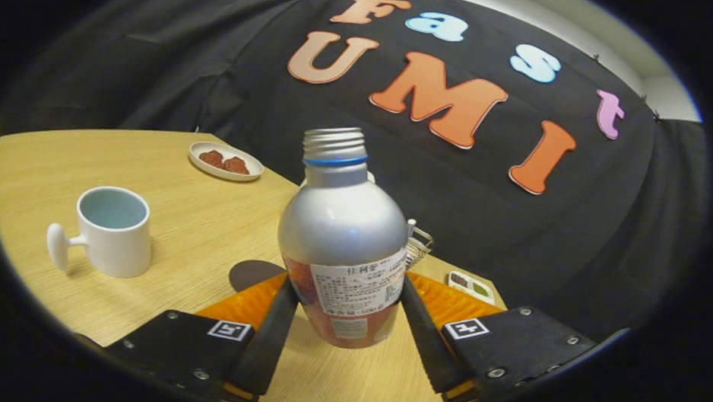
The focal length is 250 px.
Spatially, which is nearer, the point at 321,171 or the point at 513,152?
the point at 321,171

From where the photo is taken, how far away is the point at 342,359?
0.242 meters

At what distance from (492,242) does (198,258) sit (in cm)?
81.9

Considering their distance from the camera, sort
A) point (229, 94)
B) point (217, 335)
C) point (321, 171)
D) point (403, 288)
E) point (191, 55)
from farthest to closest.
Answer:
point (229, 94)
point (191, 55)
point (403, 288)
point (321, 171)
point (217, 335)

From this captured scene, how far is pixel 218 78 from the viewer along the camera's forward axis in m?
0.737

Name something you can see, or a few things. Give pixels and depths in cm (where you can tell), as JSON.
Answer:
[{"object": "silver bottle", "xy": [342, 225], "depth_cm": 9.7}, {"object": "small wire rack", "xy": [420, 244]}, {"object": "little flat dish", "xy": [472, 285], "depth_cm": 60.6}, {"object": "small white plate", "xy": [225, 161], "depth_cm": 56.8}, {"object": "wooden table", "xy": [191, 210], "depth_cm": 34.8}, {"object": "dark round coaster", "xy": [251, 272], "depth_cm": 31.1}]

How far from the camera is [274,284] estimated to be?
0.422 ft

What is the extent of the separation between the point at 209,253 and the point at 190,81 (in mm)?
789

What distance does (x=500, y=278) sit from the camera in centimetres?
76.2

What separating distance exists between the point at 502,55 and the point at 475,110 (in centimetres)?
27.4

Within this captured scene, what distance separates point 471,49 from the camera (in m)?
0.605

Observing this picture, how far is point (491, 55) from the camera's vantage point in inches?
23.41

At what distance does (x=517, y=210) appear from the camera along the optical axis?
0.696 meters

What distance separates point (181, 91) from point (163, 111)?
0.354 ft

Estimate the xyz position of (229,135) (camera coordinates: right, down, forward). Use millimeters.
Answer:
(-504, -295, 871)

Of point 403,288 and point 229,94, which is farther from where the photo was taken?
point 229,94

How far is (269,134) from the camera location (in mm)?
843

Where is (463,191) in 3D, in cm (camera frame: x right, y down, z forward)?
(33.6, -3.1, 73.2)
